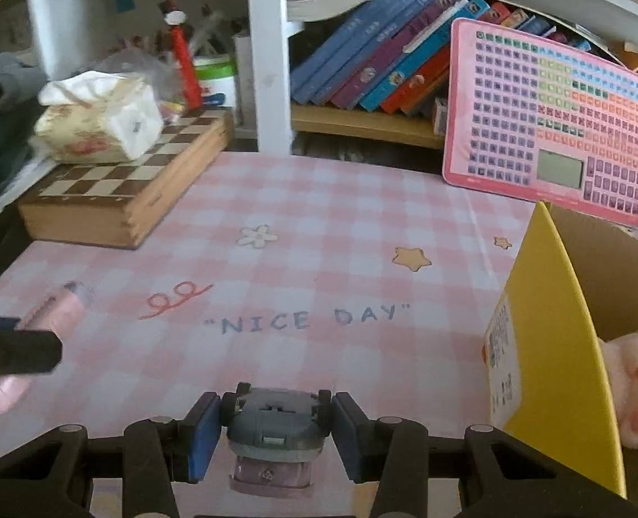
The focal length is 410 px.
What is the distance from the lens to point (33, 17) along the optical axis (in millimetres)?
489

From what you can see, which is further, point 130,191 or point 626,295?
point 130,191

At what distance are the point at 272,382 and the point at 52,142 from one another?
1.138ft

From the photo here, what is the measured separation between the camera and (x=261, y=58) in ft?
1.507

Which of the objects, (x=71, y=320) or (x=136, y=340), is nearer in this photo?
(x=71, y=320)

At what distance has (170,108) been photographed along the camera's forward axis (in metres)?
0.491

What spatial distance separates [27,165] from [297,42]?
0.389 m

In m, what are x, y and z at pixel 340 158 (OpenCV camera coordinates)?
(0.030, -0.137, 0.558)

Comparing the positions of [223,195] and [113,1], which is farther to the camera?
[113,1]

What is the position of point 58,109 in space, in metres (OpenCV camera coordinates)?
(-0.277, -0.173, 0.372)

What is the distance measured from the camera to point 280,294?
32.3cm

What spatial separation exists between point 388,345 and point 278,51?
0.362 meters

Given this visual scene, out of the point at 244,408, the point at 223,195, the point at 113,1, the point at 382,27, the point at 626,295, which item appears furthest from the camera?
the point at 113,1

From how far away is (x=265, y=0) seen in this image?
414mm

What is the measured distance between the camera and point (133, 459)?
0.070 metres

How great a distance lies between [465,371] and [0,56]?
71.9 cm

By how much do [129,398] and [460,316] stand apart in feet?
0.815

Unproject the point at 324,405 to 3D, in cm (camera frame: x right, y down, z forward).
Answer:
(0.2, 4.8, 13.2)

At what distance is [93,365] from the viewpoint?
257 millimetres

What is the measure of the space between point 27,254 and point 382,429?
0.410 m

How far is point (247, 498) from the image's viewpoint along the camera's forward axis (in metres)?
0.194

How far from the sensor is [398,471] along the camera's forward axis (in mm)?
72

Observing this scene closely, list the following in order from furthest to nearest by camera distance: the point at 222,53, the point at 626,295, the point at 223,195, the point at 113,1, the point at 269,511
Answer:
the point at 113,1, the point at 222,53, the point at 223,195, the point at 626,295, the point at 269,511
